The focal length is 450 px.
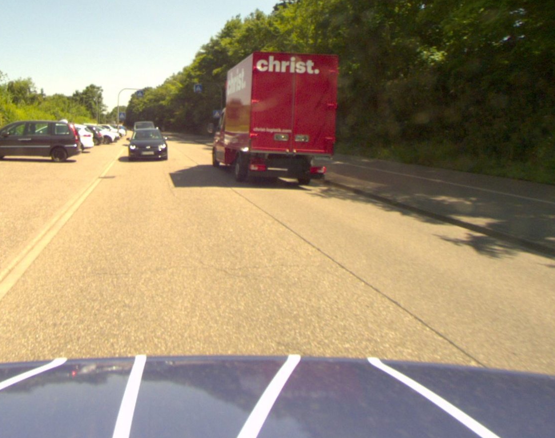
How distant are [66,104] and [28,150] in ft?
146

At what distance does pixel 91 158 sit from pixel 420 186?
14102 mm

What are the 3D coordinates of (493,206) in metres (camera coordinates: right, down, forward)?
(4.28, -0.42, 11.52)

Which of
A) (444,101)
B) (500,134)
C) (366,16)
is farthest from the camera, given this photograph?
(366,16)

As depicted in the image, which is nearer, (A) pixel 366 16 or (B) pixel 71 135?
(B) pixel 71 135

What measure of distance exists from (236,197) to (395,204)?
11.4 ft

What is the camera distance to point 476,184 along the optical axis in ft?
48.6

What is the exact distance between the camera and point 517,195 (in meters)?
13.0

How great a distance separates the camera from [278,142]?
35.4 ft

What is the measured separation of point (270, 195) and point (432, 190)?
13.9 feet

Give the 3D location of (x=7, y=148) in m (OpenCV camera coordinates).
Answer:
(-10.77, -2.57, 16.04)

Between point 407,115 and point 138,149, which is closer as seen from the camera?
point 138,149

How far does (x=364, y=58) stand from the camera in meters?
20.5

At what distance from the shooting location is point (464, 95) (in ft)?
55.8

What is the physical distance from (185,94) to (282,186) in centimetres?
5792

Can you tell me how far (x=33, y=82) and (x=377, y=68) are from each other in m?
32.1

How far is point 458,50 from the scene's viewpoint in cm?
1809

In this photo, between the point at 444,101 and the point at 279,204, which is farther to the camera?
the point at 444,101

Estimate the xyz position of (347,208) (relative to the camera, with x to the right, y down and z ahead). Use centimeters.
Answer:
(140, -29, 1122)

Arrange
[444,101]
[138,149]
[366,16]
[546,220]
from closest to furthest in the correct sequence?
[546,220] → [444,101] → [138,149] → [366,16]

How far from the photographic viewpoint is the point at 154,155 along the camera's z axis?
64.2 ft

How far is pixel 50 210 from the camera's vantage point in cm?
845

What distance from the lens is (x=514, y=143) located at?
15659 millimetres
